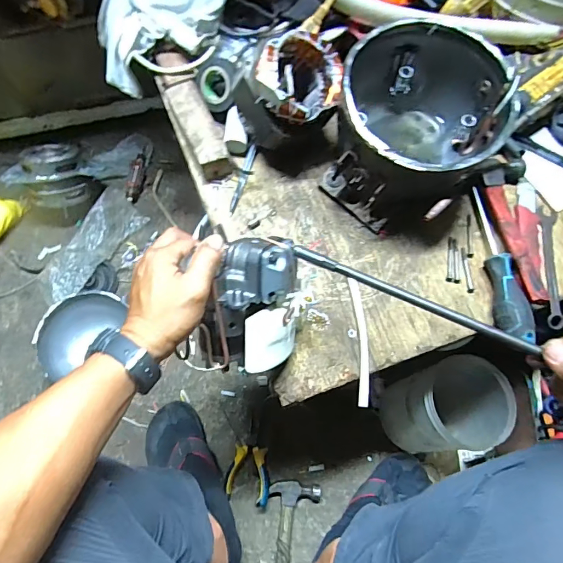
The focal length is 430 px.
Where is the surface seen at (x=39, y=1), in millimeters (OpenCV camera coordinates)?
(-386, -445, 698)

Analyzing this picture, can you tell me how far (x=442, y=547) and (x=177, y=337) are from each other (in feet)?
1.07

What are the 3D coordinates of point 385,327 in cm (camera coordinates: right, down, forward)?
(12.2, 5.5, 50.2)

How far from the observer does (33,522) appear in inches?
10.88

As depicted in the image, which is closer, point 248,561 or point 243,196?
point 243,196

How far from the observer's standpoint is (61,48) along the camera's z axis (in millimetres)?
768

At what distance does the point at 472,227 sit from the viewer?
1.786 feet

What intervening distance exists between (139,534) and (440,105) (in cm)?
59.8

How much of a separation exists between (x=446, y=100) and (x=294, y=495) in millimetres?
635

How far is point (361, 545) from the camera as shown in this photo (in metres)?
0.57

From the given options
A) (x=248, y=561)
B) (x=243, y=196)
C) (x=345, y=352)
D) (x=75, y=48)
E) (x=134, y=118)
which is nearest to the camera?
(x=345, y=352)

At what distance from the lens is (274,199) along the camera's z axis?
551 millimetres

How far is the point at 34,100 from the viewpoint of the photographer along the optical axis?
0.83m

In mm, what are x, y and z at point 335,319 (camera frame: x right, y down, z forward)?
(64, 45, 502)

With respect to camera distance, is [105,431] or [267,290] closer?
[105,431]

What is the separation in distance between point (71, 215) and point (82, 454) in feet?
2.29

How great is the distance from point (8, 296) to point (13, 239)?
11.7 centimetres

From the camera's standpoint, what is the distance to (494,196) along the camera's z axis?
0.53m

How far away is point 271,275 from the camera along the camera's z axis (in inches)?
15.77

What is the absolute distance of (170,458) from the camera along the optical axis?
70.1 cm

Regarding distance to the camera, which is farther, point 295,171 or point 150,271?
point 295,171

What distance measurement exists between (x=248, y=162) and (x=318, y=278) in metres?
0.18

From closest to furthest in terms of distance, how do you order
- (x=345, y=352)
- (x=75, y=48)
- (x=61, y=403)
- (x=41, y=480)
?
(x=41, y=480)
(x=61, y=403)
(x=345, y=352)
(x=75, y=48)
